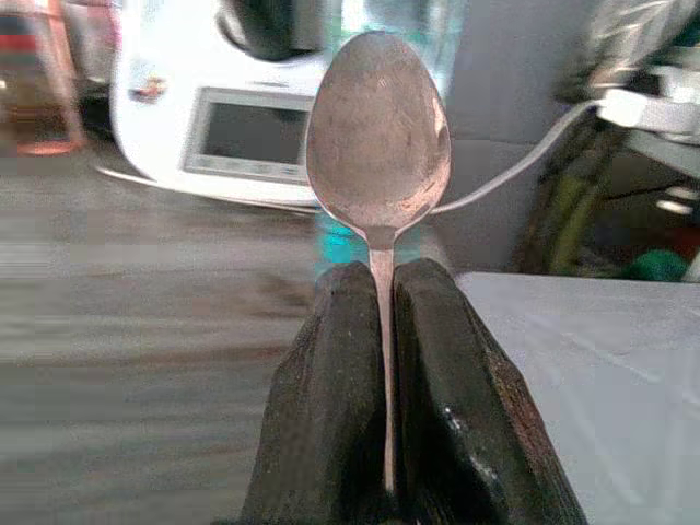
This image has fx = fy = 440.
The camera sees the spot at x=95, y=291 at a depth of 0.273 meters.
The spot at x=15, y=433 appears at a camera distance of 0.185 meters.
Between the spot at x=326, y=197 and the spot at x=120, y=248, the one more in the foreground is the spot at x=326, y=197.
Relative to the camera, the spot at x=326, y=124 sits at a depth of 0.124 meters.
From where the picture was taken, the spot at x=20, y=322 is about 0.244 meters away.
